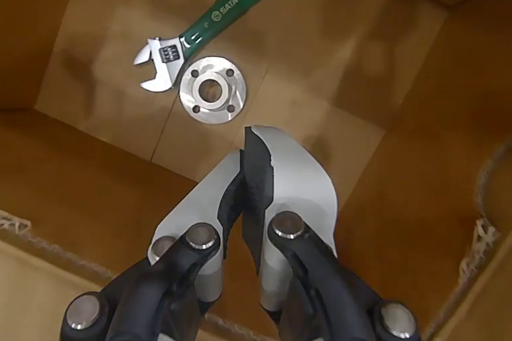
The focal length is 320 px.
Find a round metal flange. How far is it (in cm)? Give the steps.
Position in the image: (211, 84)
Opposite edges: (213, 56), (213, 123)
Size in the image = 123 - 56 = 67 px
Physical size ≈ 5.6 cm
Distance from the camera = focal length × physical size / size in the image = 320 × 5.6 / 67 = 26.7 cm
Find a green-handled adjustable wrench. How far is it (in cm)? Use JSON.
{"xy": [170, 55], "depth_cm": 26.1}
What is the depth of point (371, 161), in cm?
27.6
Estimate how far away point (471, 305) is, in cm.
13.8
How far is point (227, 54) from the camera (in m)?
0.269
